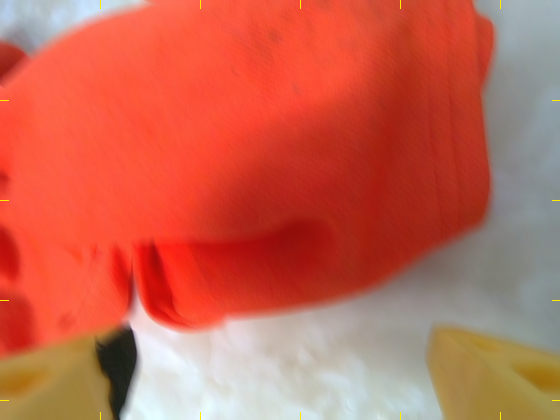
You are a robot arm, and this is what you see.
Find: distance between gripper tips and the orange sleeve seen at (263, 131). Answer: 61 millimetres from the fingertips.
